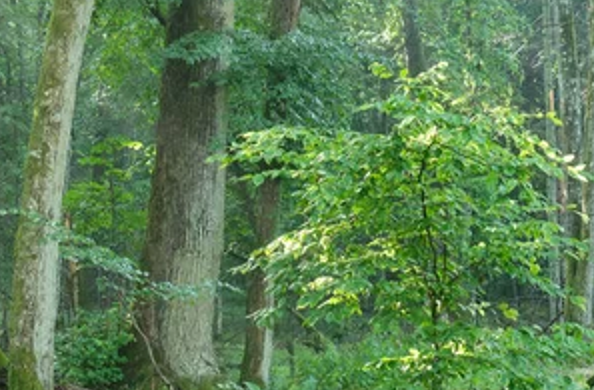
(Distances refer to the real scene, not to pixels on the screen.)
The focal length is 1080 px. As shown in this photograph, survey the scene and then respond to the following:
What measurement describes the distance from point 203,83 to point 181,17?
980mm

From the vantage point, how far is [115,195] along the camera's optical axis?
1795 cm

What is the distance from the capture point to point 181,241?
14700mm

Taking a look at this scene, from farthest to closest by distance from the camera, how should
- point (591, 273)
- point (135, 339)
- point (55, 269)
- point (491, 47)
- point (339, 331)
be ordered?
point (491, 47) → point (339, 331) → point (591, 273) → point (135, 339) → point (55, 269)

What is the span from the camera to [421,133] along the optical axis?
6138mm

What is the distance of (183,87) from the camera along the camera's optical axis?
49.2 feet

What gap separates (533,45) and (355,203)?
108 feet

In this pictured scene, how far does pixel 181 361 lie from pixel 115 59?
5.15 meters

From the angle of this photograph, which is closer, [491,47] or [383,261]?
[383,261]

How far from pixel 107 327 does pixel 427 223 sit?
9188 millimetres

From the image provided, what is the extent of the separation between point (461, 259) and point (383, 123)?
72.6 feet

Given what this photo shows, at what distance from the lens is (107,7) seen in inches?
587

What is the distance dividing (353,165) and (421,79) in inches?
37.2

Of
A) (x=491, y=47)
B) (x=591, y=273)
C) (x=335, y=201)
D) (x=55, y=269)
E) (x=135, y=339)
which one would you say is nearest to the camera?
(x=335, y=201)

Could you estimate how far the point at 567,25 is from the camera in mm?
21167

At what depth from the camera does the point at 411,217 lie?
6.54 m

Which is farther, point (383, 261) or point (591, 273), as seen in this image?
point (591, 273)

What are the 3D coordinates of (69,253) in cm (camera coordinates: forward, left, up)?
(1096, 233, -59)

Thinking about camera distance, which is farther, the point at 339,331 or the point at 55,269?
the point at 339,331

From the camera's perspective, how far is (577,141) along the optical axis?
20229 mm

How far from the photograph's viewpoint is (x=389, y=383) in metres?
6.35

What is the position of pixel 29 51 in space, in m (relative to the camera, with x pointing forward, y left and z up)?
(25.75, 6.41, 3.44)

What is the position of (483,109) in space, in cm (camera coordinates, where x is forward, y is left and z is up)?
(707, -121, 56)
